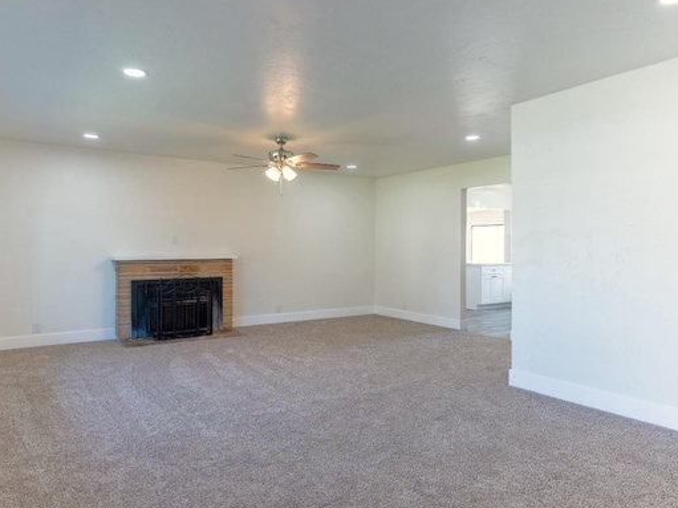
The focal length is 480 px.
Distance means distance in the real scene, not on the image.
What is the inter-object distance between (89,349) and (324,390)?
321 centimetres

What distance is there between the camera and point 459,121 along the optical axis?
4856mm

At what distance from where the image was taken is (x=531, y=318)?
4.24 metres

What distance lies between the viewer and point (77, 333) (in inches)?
240

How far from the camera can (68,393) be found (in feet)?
13.2

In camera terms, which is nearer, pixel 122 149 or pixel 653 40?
pixel 653 40

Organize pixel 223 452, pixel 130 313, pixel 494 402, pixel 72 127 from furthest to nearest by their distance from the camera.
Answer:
pixel 130 313 > pixel 72 127 > pixel 494 402 > pixel 223 452

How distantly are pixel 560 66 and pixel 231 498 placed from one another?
3.46m

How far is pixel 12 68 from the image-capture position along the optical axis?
3351mm

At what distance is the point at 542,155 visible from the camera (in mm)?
4141

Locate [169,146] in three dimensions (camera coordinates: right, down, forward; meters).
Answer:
(-2.16, -1.37, 6.01)

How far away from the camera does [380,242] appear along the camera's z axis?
28.8 ft

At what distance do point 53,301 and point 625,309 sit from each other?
618cm

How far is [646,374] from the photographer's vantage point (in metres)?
3.53

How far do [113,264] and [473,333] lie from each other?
5.09m

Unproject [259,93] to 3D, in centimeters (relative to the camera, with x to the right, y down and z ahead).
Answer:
(-66, -132, 391)

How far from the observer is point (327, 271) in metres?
8.28

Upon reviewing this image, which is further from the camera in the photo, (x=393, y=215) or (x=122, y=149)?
(x=393, y=215)

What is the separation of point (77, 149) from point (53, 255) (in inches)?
55.0

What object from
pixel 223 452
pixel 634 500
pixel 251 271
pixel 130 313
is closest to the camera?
pixel 634 500

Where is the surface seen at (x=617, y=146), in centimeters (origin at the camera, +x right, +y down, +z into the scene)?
(209, -81, 366)

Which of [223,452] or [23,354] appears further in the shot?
[23,354]

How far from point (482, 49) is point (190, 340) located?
4.94 metres
